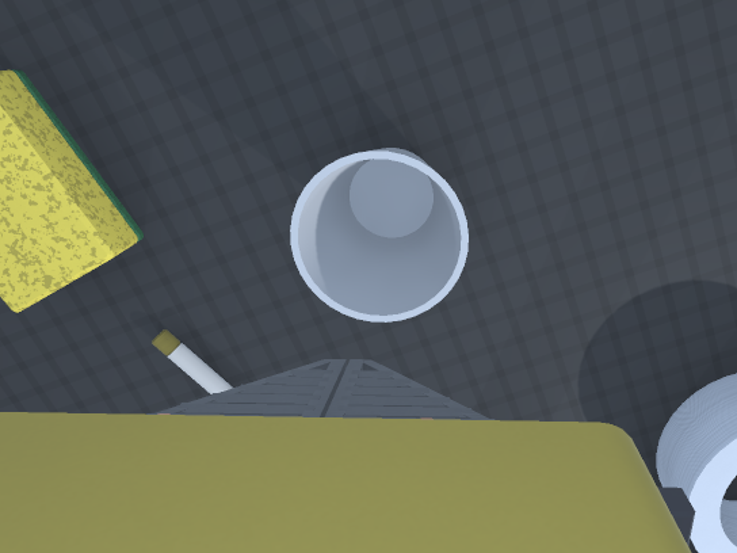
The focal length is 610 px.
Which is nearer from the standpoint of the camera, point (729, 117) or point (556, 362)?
point (729, 117)

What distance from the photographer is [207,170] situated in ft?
1.07

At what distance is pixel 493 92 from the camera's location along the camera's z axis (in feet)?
0.98

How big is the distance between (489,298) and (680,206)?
0.11 metres

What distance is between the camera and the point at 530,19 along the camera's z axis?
0.28m

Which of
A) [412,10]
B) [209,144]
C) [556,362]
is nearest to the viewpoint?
[412,10]

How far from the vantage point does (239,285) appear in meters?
0.35

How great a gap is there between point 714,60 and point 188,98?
25.8 centimetres

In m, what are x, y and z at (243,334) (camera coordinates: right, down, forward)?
(-0.070, 0.033, 0.356)

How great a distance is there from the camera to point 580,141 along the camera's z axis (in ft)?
0.99

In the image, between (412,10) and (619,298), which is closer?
(412,10)

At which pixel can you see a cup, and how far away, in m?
(380, 236), 0.324 m

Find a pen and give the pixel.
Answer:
(190,362)

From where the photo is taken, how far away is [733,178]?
299mm

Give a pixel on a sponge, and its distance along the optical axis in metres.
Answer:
(7, 185), 0.300 metres

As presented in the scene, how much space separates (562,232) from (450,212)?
9.1 centimetres

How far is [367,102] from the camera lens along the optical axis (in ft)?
1.00

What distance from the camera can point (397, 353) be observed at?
0.35 m

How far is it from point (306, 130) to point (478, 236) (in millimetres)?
104

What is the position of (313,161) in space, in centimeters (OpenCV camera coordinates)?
(-2.7, -5.8, 31.9)
